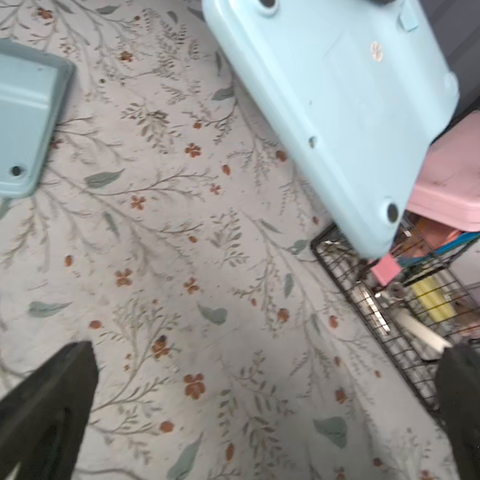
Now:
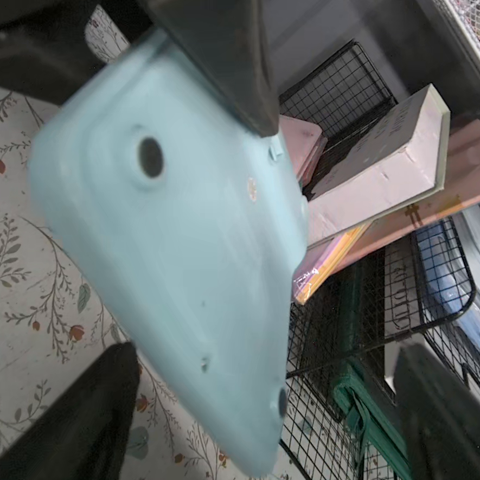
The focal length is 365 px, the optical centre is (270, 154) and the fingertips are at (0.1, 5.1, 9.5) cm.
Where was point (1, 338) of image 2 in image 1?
[230, 307]
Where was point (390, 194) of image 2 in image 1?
out of view
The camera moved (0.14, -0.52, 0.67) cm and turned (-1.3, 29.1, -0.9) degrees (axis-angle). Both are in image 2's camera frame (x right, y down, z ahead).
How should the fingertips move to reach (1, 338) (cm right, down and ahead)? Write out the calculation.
Same point in image 1: (230, 307)
Lens distortion: small, but non-square pixels can throw off triangulation
Depth by eye ≈ 25.1 cm
Right of the camera ≈ -18.5 cm
Down from the camera ≈ 11.9 cm
From the fingertips = (right, down, depth) - fingertips = (-18.5, 11.9, 25.1) - (0.1, 5.1, 9.5) = (-18.6, 6.8, 15.6) cm
If I closed now, would that point be between the fingertips? no
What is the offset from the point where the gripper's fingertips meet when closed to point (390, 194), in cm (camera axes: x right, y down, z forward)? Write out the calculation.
Same point in image 1: out of view, so can't triangulate
Depth by eye ≈ 31.1 cm
Right of the camera ≈ 10.2 cm
Down from the camera ≈ 3.2 cm
From the fingertips = (right, down, depth) - fingertips = (10.2, 3.2, 31.1) - (0.1, 5.1, 9.5) = (10.1, -1.9, 21.6) cm
If I closed now, would that point be between the fingertips? no
